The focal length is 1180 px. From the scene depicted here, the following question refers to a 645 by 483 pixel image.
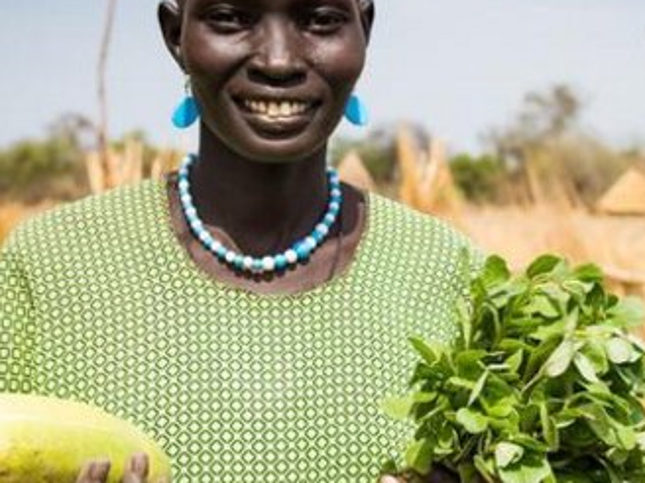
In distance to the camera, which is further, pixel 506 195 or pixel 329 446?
pixel 506 195

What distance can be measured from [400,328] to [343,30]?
1.55 ft

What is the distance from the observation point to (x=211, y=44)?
1789mm

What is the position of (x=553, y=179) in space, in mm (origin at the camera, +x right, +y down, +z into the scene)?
(1688, -454, 8567)

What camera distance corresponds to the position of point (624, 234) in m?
8.80

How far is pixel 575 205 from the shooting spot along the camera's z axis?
29.1 ft

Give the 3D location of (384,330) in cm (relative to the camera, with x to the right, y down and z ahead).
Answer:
(10, 14, 185)

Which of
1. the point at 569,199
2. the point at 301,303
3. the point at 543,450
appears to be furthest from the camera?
the point at 569,199

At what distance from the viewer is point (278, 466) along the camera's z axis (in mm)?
1731

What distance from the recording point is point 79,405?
1637 millimetres

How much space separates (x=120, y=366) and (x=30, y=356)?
143 mm

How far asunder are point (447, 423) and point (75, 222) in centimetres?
69

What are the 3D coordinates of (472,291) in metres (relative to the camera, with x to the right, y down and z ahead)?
(0.23, 0.08, 1.79)

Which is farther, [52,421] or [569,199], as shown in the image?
[569,199]

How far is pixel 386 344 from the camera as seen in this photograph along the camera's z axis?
1.84 metres

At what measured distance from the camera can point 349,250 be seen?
197 cm

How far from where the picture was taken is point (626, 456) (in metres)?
1.61

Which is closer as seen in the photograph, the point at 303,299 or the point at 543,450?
the point at 543,450

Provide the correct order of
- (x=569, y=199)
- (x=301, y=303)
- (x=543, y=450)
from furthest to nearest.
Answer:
1. (x=569, y=199)
2. (x=301, y=303)
3. (x=543, y=450)

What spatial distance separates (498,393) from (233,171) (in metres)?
0.59

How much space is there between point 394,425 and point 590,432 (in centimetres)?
33

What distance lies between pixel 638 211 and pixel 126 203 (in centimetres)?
699

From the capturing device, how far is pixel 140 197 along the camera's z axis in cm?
197
